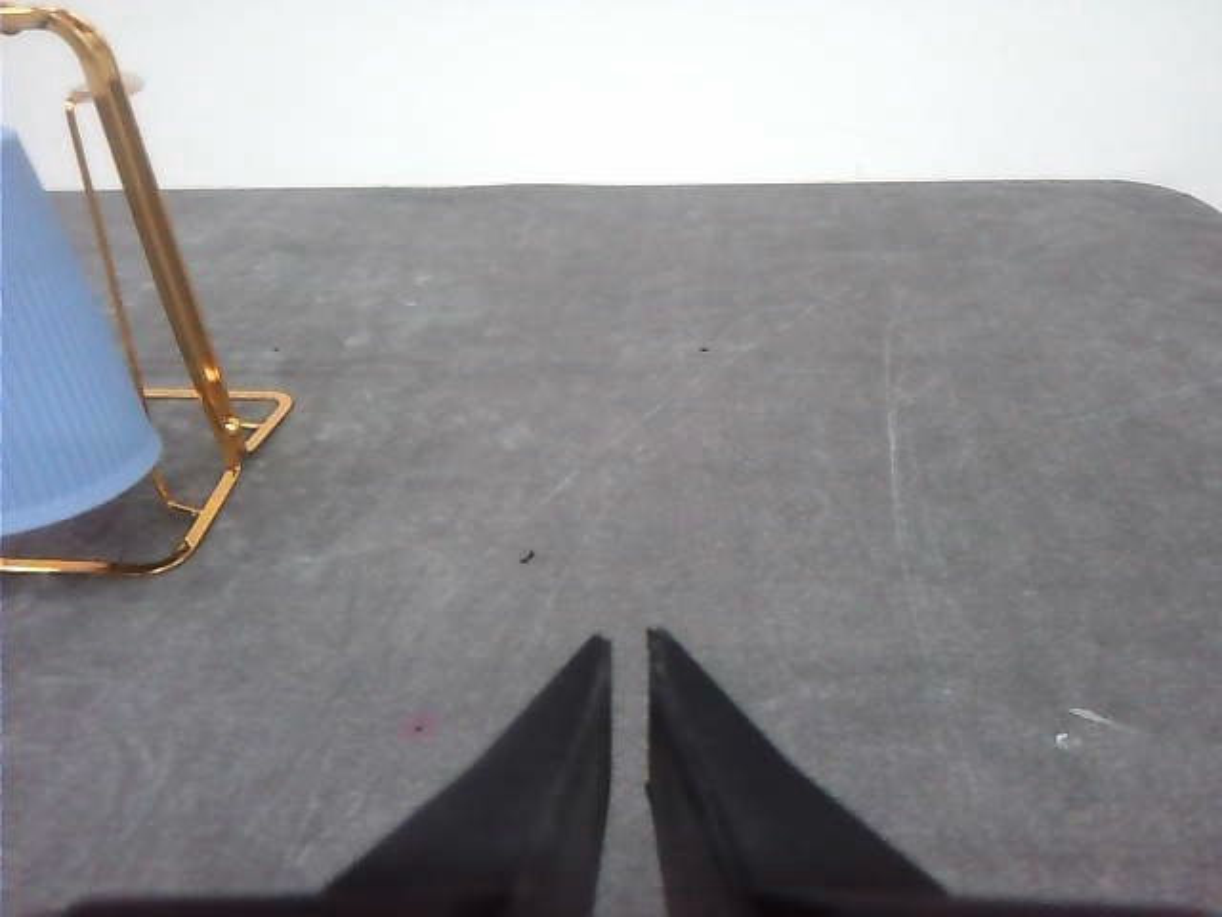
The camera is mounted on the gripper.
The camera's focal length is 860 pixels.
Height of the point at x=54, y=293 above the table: 10.3 cm.
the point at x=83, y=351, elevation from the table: 8.5 cm.
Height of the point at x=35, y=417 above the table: 7.3 cm.
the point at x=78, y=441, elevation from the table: 6.1 cm.
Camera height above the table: 20.6 cm.
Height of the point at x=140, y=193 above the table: 11.7 cm.
